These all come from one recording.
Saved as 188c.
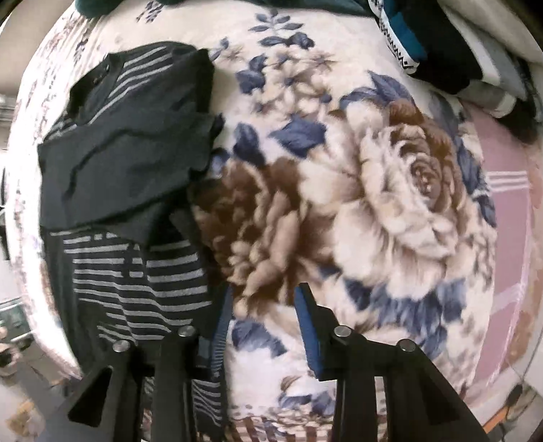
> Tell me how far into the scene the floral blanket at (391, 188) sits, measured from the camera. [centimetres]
20 centimeters
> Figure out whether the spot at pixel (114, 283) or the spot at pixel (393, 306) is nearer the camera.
The spot at pixel (393, 306)
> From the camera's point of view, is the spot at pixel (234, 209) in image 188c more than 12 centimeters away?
Yes
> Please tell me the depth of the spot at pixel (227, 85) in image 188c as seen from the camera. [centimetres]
23 centimeters
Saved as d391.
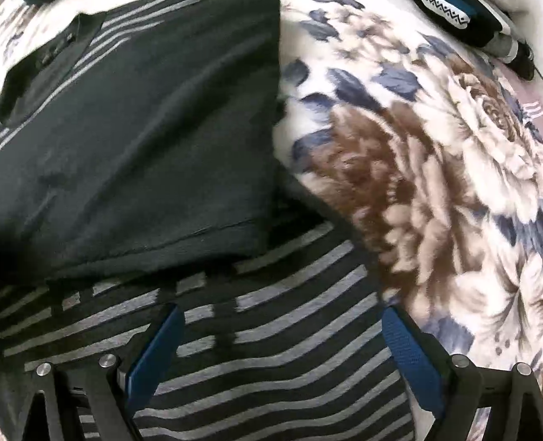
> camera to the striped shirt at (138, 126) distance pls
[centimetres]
14 centimeters
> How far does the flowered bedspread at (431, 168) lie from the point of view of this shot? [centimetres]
17 centimeters
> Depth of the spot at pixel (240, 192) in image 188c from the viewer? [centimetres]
23 centimeters
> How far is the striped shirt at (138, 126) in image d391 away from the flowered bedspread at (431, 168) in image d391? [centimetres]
21 centimeters
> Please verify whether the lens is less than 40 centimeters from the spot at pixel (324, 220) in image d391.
Yes
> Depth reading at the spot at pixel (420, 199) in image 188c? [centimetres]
20 centimeters
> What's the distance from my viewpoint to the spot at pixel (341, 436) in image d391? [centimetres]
11 centimeters
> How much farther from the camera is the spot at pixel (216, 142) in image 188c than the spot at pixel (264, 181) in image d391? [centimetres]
9 centimeters
